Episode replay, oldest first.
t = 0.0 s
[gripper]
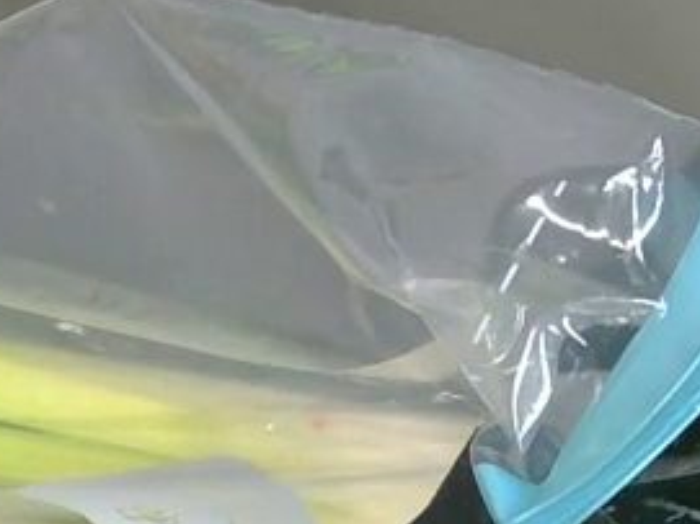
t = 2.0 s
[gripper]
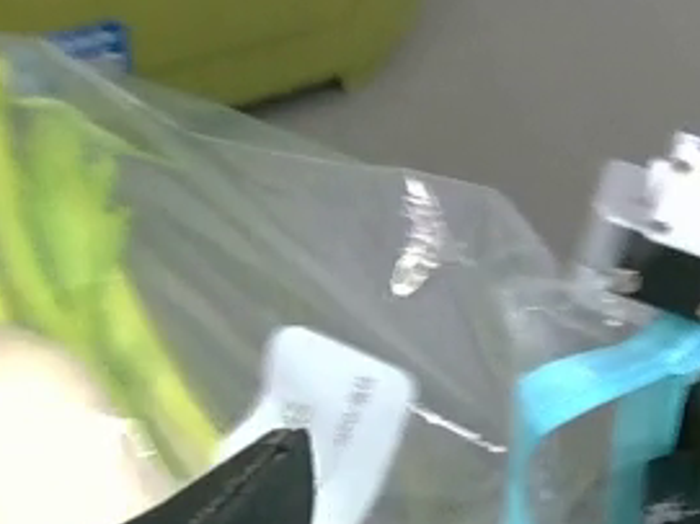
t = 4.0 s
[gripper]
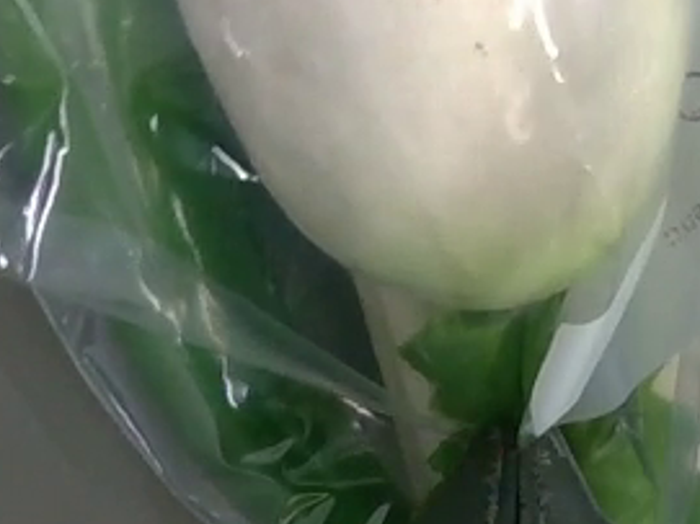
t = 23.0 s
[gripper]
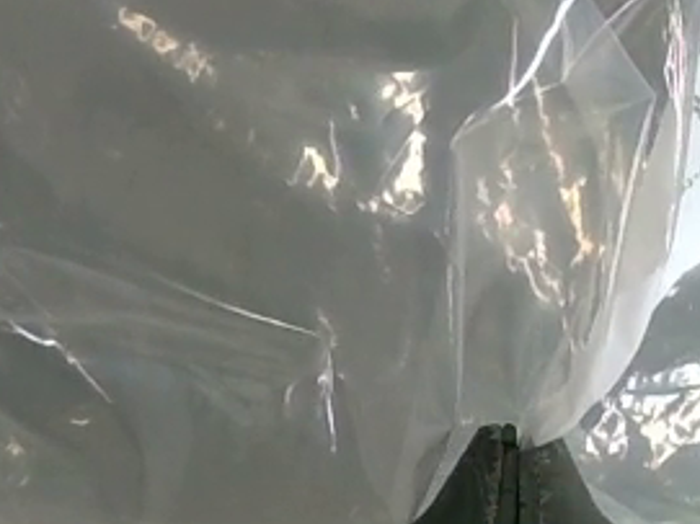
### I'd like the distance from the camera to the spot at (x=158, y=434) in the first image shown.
about 254 millimetres

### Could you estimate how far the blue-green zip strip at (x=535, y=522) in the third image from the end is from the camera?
about 220 millimetres

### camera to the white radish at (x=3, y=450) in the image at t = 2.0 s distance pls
about 279 millimetres

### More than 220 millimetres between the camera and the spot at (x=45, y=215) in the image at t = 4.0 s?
no

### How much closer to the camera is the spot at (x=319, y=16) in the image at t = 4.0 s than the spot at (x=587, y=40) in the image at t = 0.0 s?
319 millimetres

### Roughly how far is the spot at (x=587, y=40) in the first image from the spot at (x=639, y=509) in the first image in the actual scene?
about 287 millimetres

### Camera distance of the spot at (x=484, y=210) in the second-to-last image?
about 117 millimetres

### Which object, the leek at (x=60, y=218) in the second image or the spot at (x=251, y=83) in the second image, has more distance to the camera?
the spot at (x=251, y=83) in the second image

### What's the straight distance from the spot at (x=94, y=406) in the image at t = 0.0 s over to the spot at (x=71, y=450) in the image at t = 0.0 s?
about 12 millimetres

